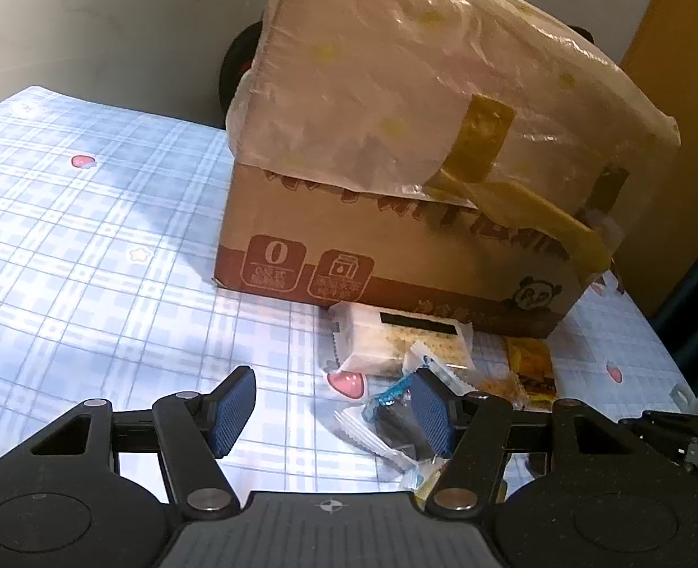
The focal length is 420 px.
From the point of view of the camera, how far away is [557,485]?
61 mm

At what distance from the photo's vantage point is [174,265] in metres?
0.272

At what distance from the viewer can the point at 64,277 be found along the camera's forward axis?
0.228 m

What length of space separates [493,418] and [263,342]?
7.21 inches

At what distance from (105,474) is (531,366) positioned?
0.307 m

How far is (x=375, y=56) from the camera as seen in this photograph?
0.579 feet

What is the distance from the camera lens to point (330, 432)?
222 mm

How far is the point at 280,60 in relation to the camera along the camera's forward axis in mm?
174

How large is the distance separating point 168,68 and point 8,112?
3.086 feet

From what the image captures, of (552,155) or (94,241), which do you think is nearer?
(552,155)

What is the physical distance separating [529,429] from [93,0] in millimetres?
1239

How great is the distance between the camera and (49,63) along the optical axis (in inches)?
30.08

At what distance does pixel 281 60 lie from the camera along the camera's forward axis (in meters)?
0.174

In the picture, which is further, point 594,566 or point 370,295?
point 370,295

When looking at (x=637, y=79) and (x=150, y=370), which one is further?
(x=637, y=79)

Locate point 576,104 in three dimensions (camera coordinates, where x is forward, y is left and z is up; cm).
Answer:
(19.8, -13.0, 10.1)

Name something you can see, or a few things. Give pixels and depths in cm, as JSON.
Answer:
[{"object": "tablecloth", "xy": [61, 245], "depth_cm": 24.4}, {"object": "plastic-wrapped bag", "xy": [426, 65], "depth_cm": 18.1}, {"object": "cookie packet", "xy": [391, 419], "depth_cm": 21.6}]

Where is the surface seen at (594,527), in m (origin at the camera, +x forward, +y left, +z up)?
(0.048, -0.038, -0.037)
